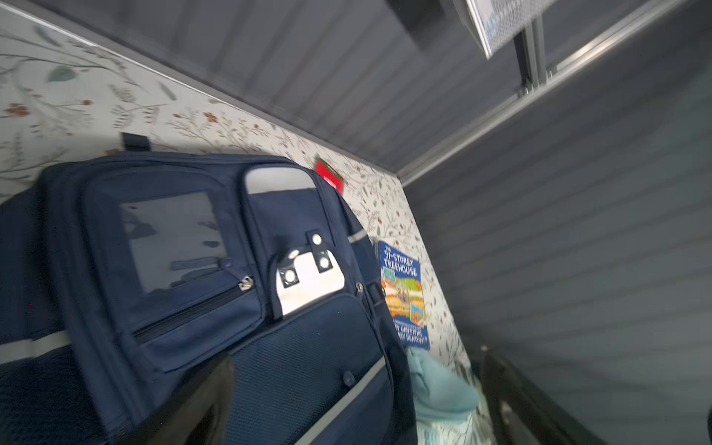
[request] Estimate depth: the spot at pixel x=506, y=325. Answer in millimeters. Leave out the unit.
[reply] 683
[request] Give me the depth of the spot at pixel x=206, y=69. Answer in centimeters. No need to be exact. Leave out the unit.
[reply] 41
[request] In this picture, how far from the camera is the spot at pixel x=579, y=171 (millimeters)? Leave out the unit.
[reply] 608
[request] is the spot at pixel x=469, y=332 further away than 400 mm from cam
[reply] yes
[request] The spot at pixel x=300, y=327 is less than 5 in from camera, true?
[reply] no
